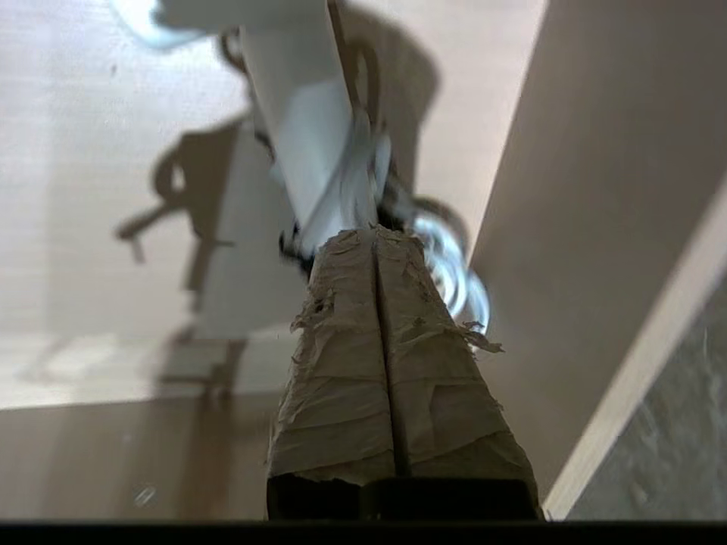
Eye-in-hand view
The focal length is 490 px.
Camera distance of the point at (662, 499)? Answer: 29.9 cm
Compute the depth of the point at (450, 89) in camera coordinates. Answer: 23.1 cm
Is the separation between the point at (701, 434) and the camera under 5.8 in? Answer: no
